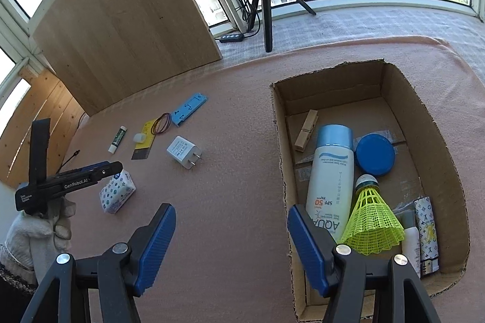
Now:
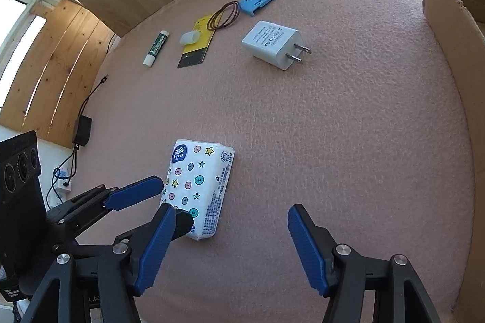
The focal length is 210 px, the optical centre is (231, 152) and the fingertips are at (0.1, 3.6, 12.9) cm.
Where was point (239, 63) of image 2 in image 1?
[166, 162]
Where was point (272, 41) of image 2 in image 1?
[181, 152]
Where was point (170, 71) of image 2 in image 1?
[126, 160]
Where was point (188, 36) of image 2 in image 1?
[139, 136]
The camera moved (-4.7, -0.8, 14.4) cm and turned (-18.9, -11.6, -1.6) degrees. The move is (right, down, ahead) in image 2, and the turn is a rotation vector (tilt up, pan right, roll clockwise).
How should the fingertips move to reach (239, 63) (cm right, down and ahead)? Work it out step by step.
Same point in image 1: (166, 162)
Lens distortion: too large to triangulate
Estimated depth ≈ 20.3 cm
Right of the camera ≈ 0.8 cm
Down from the camera ≈ -9.1 cm
From the fingertips = (right, down, depth) - fingertips = (0.8, -9.1, 20.3) - (0.1, 3.6, 12.9) = (0.7, -12.7, 7.4) cm
Between the fingers? no
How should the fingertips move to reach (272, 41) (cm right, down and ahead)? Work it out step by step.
Same point in image 1: (181, 152)
Lens distortion: too large to triangulate
Estimated depth ≈ 15.7 cm
Right of the camera ≈ 3.5 cm
Down from the camera ≈ -9.4 cm
From the fingertips = (right, down, depth) - fingertips = (3.5, -9.4, 15.7) - (0.1, 3.6, 12.9) = (3.4, -13.0, 2.8) cm
Between the fingers? no
